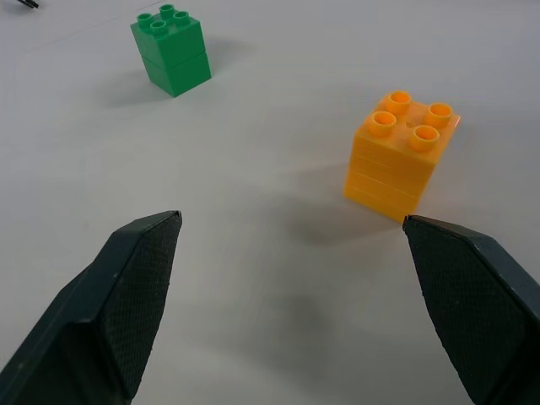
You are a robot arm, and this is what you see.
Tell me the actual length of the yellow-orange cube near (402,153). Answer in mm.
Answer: ~52 millimeters
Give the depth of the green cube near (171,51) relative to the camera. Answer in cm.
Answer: ~21.3 centimeters
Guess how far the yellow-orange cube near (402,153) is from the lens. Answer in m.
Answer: ~0.134 meters
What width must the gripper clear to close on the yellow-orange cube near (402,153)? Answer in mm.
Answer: ~34 millimeters
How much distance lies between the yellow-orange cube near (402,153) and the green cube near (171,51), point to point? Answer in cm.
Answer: ~16.1 centimeters
